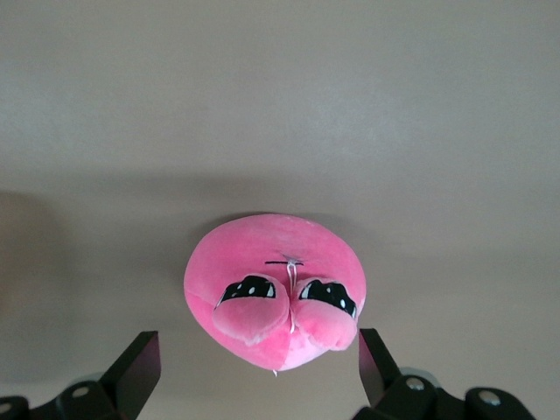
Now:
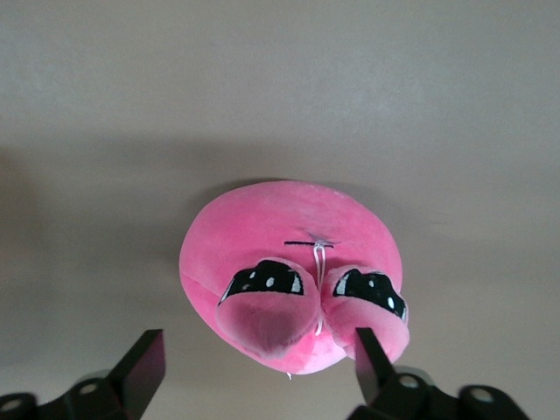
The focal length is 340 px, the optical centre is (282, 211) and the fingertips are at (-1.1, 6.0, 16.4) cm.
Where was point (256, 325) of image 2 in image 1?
[241, 320]
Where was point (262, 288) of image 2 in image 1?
[245, 294]
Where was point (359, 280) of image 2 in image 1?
[319, 287]
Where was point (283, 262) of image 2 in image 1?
[263, 276]
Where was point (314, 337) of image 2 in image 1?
[289, 334]
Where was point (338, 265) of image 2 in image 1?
[305, 278]
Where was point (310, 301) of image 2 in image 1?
[280, 302]
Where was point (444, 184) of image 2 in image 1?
[400, 211]
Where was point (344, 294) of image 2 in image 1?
[307, 297]
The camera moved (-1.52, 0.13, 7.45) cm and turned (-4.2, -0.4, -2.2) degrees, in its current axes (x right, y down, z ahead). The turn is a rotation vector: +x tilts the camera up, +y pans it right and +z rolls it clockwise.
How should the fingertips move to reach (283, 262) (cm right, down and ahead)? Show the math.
Same point in image 1: (263, 276)
Lens distortion: small, but the parallax is too slight for a reliable depth
Estimated depth: about 21.5 cm
Right of the camera = (x - centre x) * depth / focal length = (283 - 282) * 21.5 / 340 = 0.1 cm
Down from the camera = (y - centre y) * depth / focal length = (262 - 211) * 21.5 / 340 = 3.2 cm
From the fingertips = (right, down, depth) - fingertips = (0.1, 3.2, 21.5) - (-1.1, 6.0, 16.4) = (1.2, -2.8, 5.1) cm
Would closing now pinch that exact spot? no
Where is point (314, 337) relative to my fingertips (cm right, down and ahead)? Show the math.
Same point in image 1: (289, 334)
Lens distortion: small
Corrected for the turn = (289, 334) rotated by (4.2, 0.4, 2.2) degrees = (287, 307)
Shift in y = 307 - 337 = -30 px
Pixels from centre = 307 - 211 = 96 px
Depth = (focal length * move down - pixels from centre * move ahead) / shift = (340 * 0.13 - 96 * 7.45) / (-30) = (44.2 - 715.2) / (-30) = -671 / (-30) = 22.4 cm
Right of the camera = (x - centre x) * depth / focal length = (314 - 282) * 22.4 / 340 = 2.1 cm
Down from the camera = (y - centre y) * depth / focal length = (337 - 211) * 22.4 / 340 = 8.3 cm
From the fingertips = (right, down, depth) - fingertips = (2.1, 8.3, 22.4) - (-1.1, 6.0, 16.4) = (3.2, 2.3, 6.0) cm
Would closing now pinch that exact spot? no
